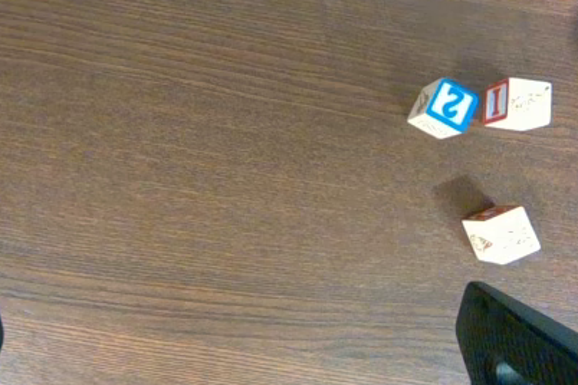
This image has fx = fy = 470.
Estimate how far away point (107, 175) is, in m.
0.33
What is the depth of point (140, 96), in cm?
33.9
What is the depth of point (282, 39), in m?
0.35
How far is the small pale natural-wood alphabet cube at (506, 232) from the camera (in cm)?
30.0
